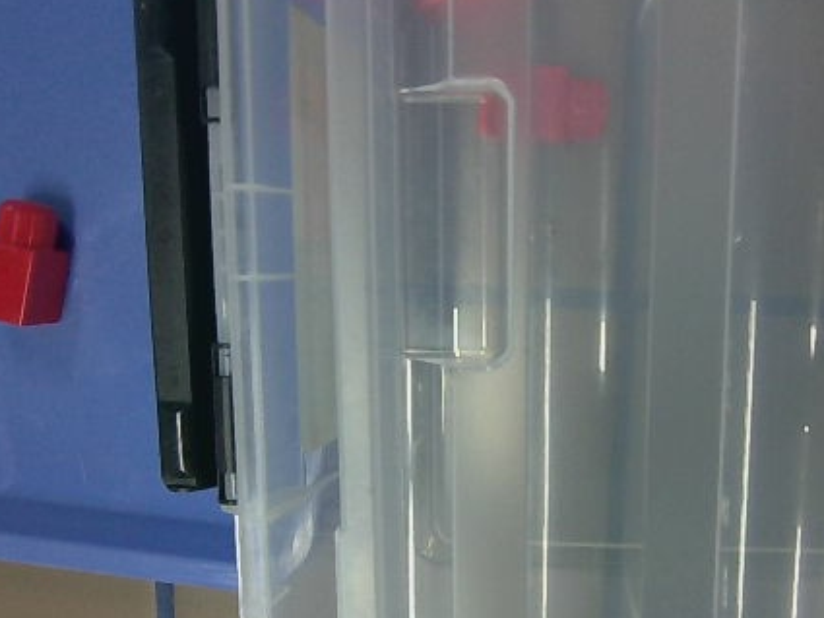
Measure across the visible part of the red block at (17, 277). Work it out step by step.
True span: about 5.8 cm
Endpoints: (10, 321), (29, 203)
Span in the image = sqrt((29 - 10)^2 + (321 - 203)^2) = 120 px
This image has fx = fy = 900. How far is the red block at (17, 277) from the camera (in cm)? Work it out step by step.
Depth = focal length * true span / span in the image = 900 * 5.8 / 120 = 43.5 cm
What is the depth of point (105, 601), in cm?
48.7
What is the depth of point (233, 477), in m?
0.299
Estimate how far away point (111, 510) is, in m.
0.476
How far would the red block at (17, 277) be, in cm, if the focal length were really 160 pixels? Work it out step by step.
Depth = focal length * true span / span in the image = 160 * 5.8 / 120 = 7.7 cm
